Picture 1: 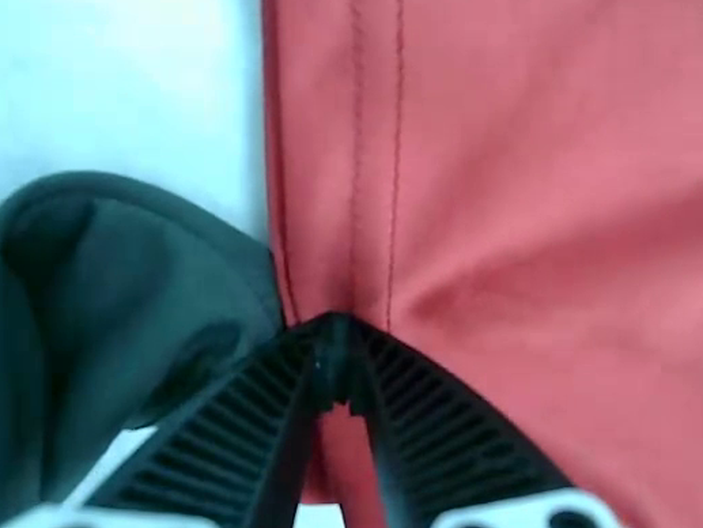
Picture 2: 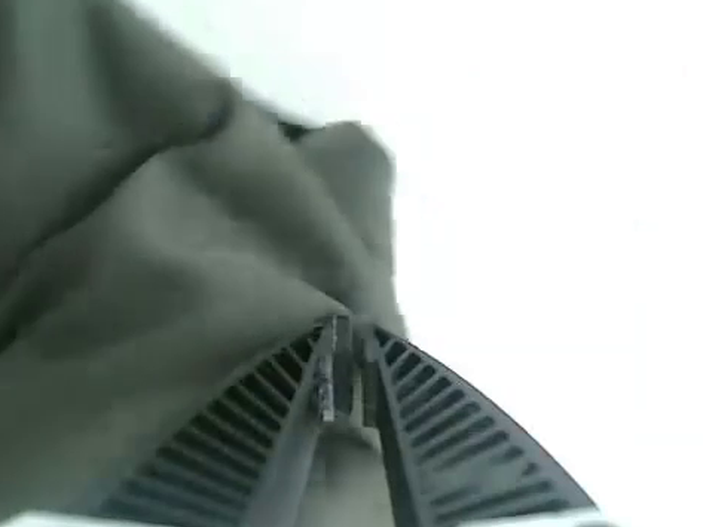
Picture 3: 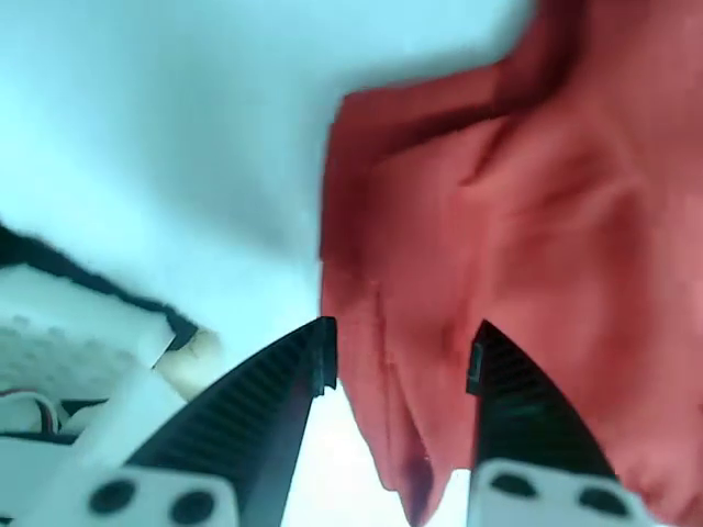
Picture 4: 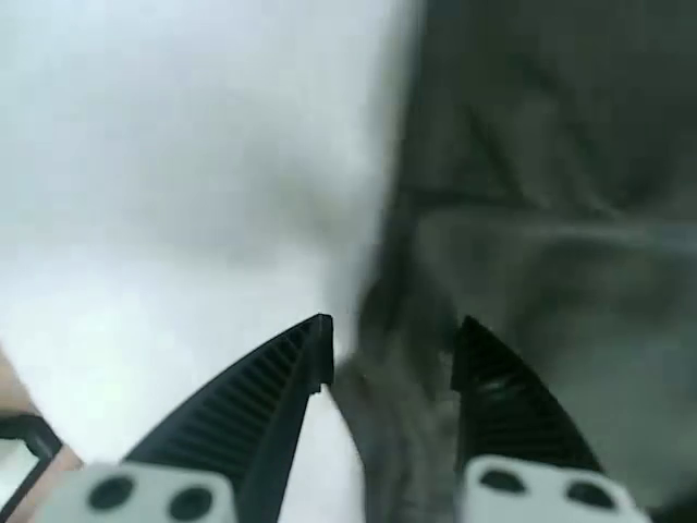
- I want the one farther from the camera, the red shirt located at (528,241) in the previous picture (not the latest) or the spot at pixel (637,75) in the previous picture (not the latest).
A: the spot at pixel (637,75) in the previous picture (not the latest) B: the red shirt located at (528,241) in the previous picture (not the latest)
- B: the red shirt located at (528,241) in the previous picture (not the latest)
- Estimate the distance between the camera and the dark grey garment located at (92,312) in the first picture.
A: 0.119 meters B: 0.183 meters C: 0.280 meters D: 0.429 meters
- A: 0.119 meters
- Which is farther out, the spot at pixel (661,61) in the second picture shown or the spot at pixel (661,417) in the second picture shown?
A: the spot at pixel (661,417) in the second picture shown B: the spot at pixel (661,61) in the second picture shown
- A: the spot at pixel (661,417) in the second picture shown
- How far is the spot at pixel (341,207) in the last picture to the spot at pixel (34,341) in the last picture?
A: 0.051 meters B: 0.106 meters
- B: 0.106 meters
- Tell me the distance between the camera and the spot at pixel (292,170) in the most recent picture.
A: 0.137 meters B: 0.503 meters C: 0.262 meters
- A: 0.137 meters
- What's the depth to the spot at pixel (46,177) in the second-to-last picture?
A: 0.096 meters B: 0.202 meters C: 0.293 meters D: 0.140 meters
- D: 0.140 meters
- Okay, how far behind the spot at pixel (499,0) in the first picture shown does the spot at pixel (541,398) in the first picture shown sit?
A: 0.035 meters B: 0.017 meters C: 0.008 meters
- A: 0.035 meters
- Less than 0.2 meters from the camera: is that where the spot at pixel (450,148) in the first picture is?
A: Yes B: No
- A: Yes
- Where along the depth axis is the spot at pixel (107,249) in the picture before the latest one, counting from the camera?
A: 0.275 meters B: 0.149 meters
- B: 0.149 meters
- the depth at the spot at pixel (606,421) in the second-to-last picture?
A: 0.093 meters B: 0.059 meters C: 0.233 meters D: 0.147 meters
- D: 0.147 meters
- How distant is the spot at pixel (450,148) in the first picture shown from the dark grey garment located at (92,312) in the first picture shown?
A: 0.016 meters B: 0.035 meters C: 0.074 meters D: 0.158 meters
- C: 0.074 meters
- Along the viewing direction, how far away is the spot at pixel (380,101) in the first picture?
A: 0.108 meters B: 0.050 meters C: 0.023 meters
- A: 0.108 meters
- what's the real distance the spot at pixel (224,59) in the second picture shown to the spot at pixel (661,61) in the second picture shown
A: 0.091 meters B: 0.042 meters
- A: 0.091 meters
